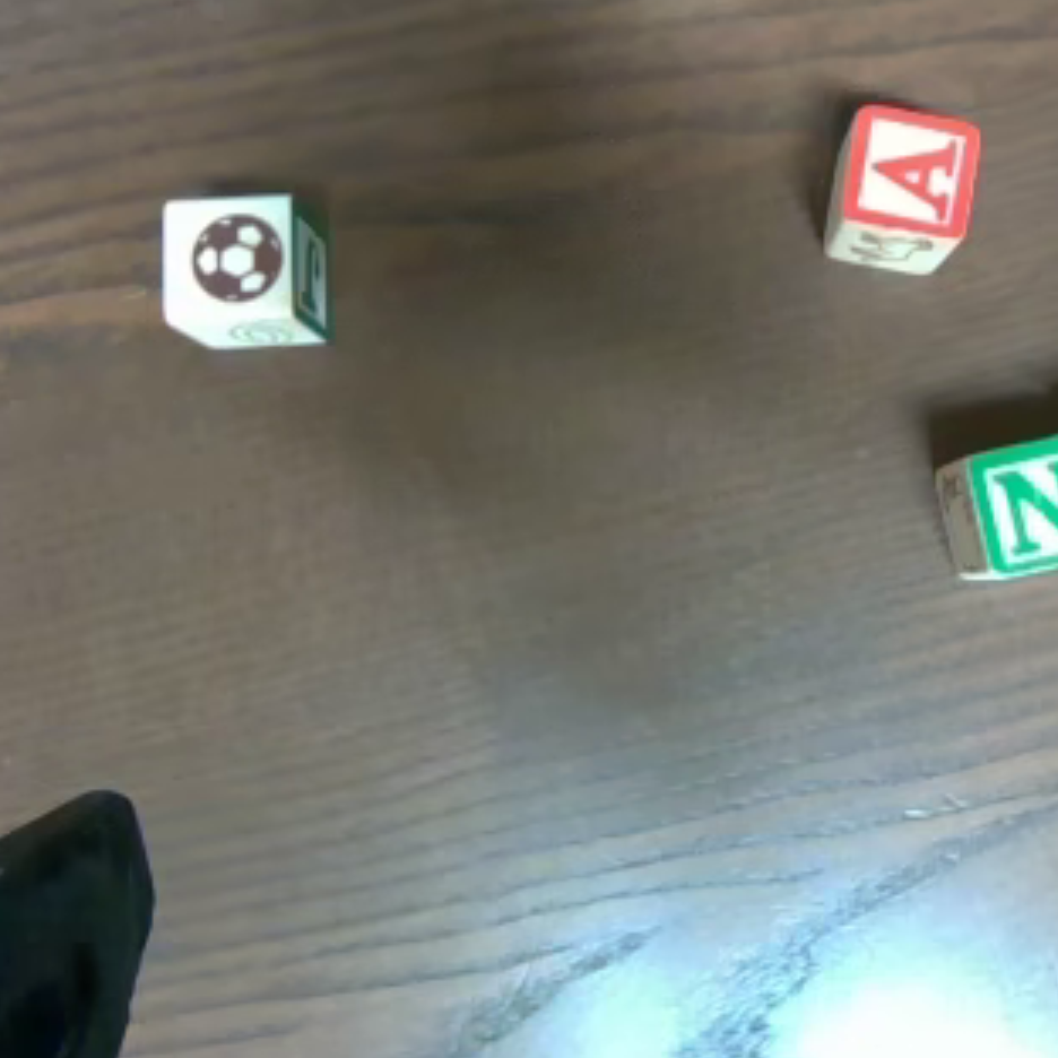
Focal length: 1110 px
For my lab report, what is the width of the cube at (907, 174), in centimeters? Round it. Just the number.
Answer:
3
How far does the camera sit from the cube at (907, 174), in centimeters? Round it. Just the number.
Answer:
26
